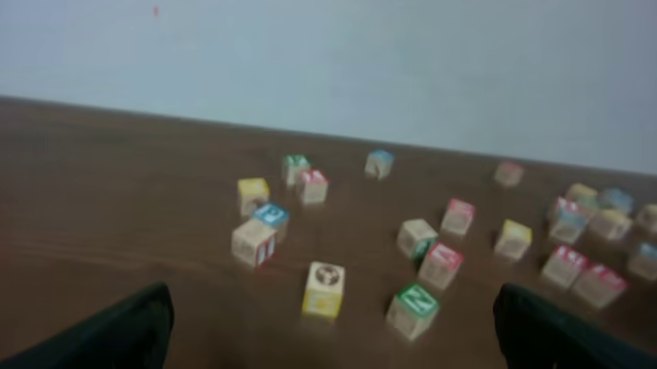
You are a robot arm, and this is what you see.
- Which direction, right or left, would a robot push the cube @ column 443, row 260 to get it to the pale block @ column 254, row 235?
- Left
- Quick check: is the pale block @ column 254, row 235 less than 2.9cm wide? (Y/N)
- N
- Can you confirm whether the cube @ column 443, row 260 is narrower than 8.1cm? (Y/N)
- Y
